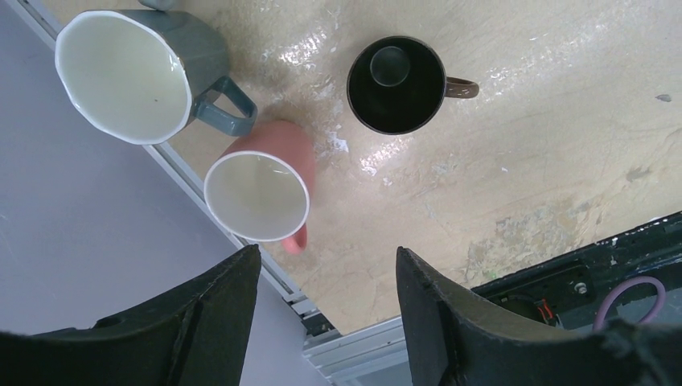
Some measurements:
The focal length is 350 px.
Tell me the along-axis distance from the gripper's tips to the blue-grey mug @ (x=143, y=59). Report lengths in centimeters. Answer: It's 15.9cm.
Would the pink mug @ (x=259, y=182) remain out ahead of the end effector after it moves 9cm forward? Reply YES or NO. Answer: YES.
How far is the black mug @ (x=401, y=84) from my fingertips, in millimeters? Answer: Roughly 207mm.
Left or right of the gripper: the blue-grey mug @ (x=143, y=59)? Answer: Left!
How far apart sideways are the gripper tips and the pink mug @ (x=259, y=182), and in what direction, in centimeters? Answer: About 7.7cm left, I think.
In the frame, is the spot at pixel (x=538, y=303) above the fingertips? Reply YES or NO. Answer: NO.
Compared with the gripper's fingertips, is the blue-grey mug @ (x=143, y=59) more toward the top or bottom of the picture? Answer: The blue-grey mug @ (x=143, y=59) is nearer the top of the picture than the gripper's fingertips.
